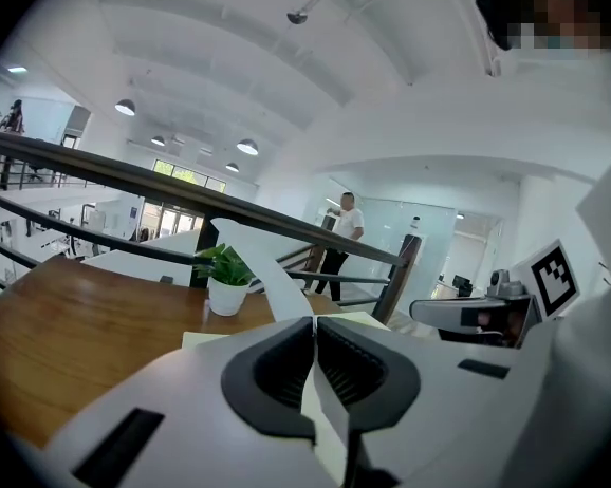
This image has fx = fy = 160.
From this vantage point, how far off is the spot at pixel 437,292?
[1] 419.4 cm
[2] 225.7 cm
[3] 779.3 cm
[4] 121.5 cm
[1] 419.4 cm

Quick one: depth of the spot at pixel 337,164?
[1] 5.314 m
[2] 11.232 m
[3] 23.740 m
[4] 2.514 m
[4] 2.514 m

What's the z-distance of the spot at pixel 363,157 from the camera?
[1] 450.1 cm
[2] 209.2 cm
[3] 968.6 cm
[2] 209.2 cm

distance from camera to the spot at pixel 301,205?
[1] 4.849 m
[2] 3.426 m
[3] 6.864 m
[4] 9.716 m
[2] 3.426 m

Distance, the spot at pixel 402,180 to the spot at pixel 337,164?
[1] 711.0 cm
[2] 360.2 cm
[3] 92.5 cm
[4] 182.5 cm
[4] 182.5 cm

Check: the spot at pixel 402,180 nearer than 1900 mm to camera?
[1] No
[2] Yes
[1] No

